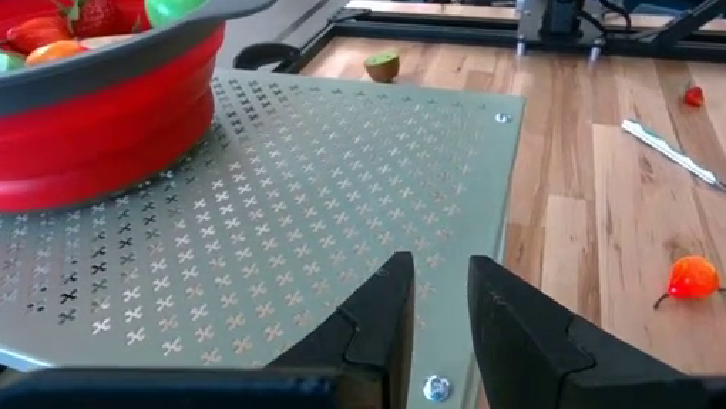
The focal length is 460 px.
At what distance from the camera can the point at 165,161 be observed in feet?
0.79

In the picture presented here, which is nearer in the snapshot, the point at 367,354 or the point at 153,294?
the point at 367,354

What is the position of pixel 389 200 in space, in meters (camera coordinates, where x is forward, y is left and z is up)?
(0.219, -0.013, 0.002)

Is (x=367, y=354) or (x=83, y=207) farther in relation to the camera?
(x=83, y=207)

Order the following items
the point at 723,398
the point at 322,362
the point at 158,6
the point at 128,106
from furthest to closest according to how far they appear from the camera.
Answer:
the point at 158,6 → the point at 128,106 → the point at 322,362 → the point at 723,398

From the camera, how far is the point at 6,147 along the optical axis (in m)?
0.18

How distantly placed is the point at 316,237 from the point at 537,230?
0.27m

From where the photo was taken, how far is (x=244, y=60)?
2.177 ft

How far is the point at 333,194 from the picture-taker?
0.742ft

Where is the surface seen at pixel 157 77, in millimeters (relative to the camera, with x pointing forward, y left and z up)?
(198, 86, 53)

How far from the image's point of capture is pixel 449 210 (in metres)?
0.21

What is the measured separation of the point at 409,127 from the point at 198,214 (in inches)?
4.83

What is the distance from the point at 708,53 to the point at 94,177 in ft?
2.47

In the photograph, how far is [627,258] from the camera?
1.204ft

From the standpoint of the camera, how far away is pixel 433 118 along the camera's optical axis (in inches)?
10.62

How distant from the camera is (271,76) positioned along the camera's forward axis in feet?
1.09

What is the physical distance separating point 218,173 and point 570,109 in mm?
463

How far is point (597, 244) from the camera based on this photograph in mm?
383

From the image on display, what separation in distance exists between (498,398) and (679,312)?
324 millimetres

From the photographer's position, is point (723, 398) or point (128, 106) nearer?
point (723, 398)

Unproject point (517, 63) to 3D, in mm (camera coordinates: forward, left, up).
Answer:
(658, -227, 207)

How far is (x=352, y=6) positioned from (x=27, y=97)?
79.0 cm

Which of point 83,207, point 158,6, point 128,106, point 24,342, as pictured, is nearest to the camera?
point 24,342
